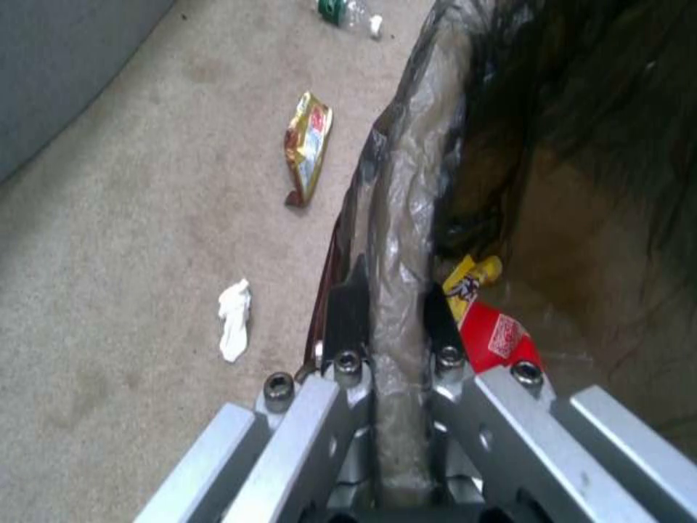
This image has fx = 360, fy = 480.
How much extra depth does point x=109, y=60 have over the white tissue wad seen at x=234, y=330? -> 170 mm
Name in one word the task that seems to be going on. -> bagging
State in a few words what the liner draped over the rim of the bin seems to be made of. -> thin plastic film
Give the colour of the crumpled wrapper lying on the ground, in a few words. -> mostly gold, with some red
